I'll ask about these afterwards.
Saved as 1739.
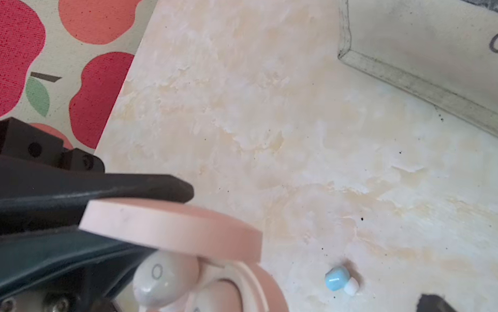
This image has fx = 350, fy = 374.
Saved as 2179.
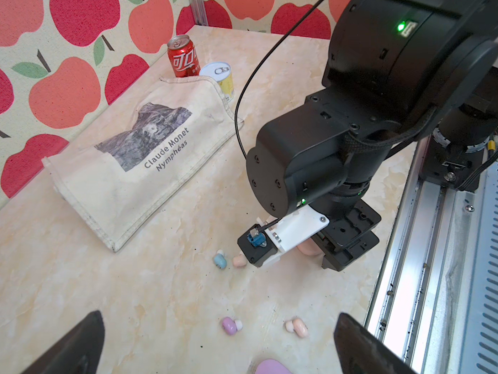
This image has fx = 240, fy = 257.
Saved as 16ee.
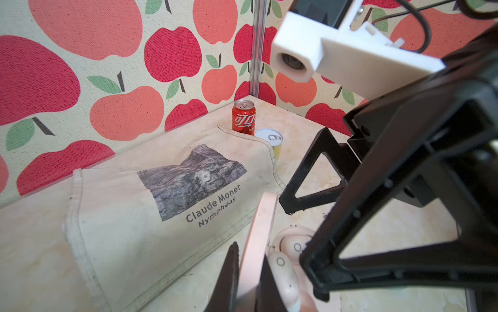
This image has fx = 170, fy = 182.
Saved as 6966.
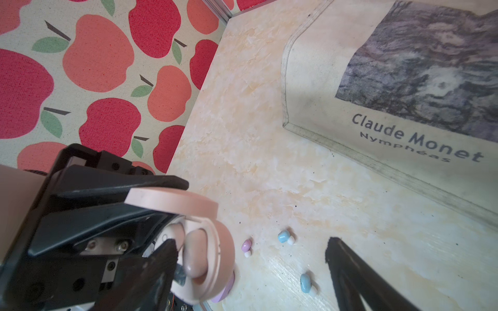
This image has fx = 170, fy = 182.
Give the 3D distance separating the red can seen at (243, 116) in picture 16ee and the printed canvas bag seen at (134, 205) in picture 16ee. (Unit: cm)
The distance from the red can seen at (243, 116) in picture 16ee to the printed canvas bag seen at (134, 205) in picture 16ee is 30.0 cm.
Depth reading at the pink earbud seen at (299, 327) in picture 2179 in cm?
Relative to the camera, the pink earbud seen at (299, 327) in picture 2179 sits at a depth of 31.7 cm.
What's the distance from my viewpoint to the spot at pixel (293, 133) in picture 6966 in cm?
From where the picture was taken, the spot at pixel (293, 133) in picture 6966 is about 34.2 cm away.
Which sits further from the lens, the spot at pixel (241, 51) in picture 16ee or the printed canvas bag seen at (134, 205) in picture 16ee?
Of the printed canvas bag seen at (134, 205) in picture 16ee and the spot at pixel (241, 51) in picture 16ee, the more remote from the camera is the spot at pixel (241, 51) in picture 16ee.
